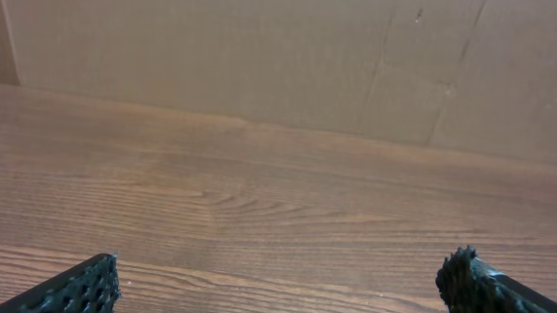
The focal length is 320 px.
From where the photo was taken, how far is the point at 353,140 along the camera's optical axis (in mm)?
608

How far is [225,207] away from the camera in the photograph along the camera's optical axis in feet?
1.249

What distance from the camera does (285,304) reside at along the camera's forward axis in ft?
0.914

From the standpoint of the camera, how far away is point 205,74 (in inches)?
23.28

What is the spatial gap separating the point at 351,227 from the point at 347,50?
0.333 metres

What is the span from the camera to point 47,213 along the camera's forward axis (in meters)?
0.328

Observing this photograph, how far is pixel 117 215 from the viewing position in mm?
340

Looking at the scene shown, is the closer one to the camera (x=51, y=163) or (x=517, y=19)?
(x=51, y=163)

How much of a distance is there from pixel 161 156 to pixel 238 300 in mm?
262

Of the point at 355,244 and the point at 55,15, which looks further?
the point at 55,15

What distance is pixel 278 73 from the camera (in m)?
0.589

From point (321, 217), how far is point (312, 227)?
0.024m

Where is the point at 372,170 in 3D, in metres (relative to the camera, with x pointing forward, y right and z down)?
(0.518, 0.152, 0.022)

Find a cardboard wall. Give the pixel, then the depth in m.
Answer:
[250,51], 0.572 m

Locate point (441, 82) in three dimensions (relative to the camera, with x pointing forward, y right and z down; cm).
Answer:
(59.1, 30.1, -13.7)

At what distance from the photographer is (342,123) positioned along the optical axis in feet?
2.072

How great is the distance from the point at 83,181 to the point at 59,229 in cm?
8.5

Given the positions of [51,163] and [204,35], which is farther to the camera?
[204,35]
